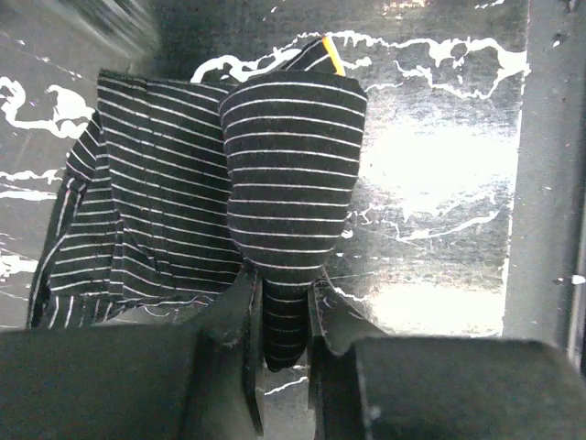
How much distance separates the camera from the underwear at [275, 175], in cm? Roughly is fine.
11 cm.
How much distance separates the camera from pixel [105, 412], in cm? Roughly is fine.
3 cm.
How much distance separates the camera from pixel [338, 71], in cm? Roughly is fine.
14 cm.
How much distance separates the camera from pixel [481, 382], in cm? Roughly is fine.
3 cm.
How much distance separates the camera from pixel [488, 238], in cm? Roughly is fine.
16 cm.
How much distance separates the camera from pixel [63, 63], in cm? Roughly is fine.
16 cm.
